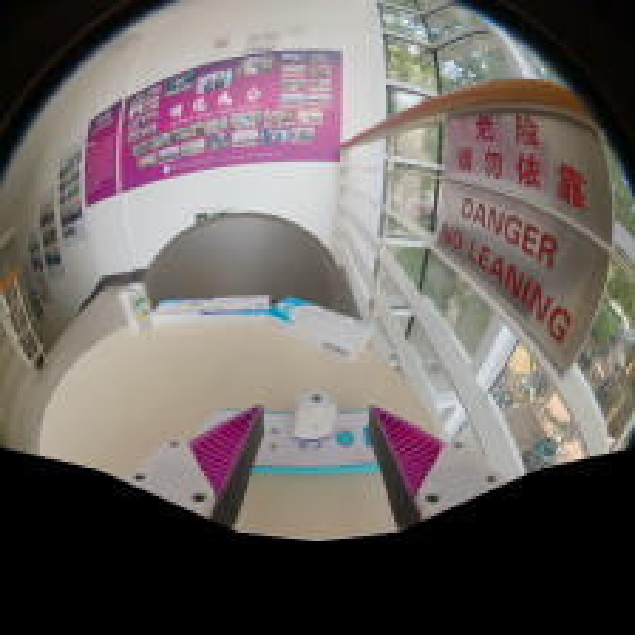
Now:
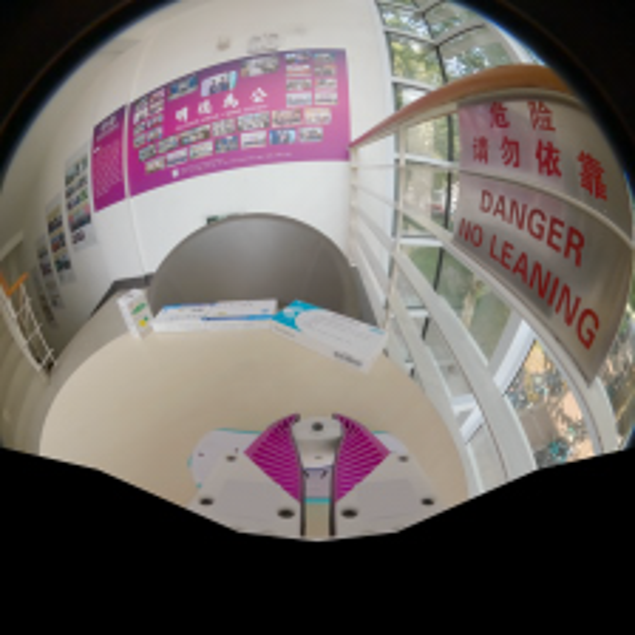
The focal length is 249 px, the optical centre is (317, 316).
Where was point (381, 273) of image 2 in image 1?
[366, 273]
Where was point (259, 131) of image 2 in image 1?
[251, 130]
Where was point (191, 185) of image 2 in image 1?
[182, 182]
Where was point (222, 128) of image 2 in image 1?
[215, 126]
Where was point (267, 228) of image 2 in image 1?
[258, 227]
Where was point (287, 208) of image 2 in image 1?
[276, 207]
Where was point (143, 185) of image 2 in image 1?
[134, 181]
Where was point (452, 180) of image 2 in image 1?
[440, 182]
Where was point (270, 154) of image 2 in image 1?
[261, 153]
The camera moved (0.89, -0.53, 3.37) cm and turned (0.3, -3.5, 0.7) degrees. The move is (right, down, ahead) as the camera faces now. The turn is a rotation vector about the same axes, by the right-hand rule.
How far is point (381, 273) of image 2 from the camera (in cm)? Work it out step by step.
In image 1: (366, 273)
Lens distortion: small
Corrected for the turn = (366, 273) rotated by (-0.3, 3.5, -0.7) degrees = (381, 273)
Parallax in x = 381 − 381 = 0 px, too small to triangulate
Depth ≈ 114.6 cm
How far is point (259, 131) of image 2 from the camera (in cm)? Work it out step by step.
In image 1: (251, 130)
Lens distortion: too large to triangulate
Depth ≈ 155.1 cm
